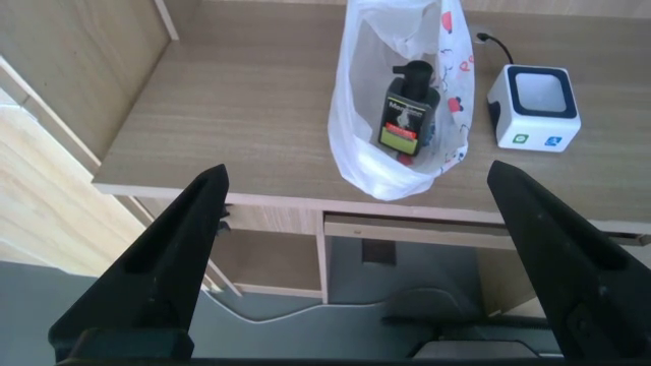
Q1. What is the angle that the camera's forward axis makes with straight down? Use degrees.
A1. 34

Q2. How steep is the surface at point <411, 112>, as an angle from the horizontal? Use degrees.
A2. 88

